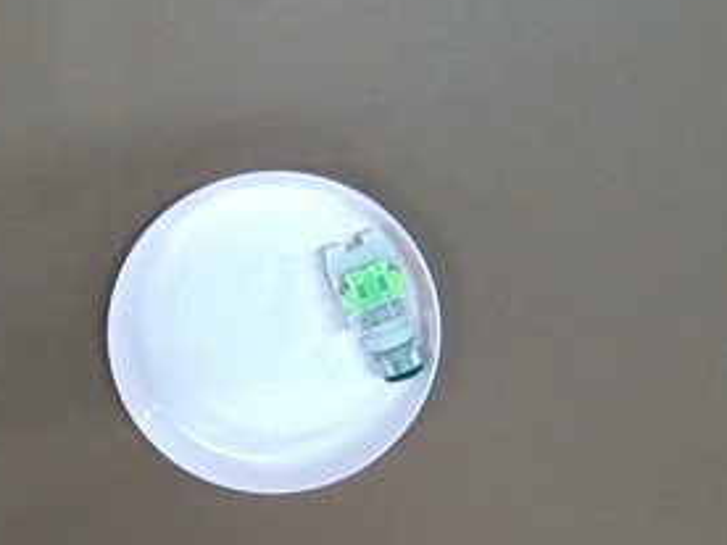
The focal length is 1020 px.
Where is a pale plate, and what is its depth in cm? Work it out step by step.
Position in the image: (243, 369)
Endpoints: (109, 331), (441, 331)
Apparent span = 441 − 109 = 332 px
Physical span ≈ 18.4 cm
Depth = focal length × physical span / apparent span = 1020 × 18.4 / 332 = 56.5 cm
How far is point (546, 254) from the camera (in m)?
0.570
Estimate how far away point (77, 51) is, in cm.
54.5
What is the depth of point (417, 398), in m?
0.574
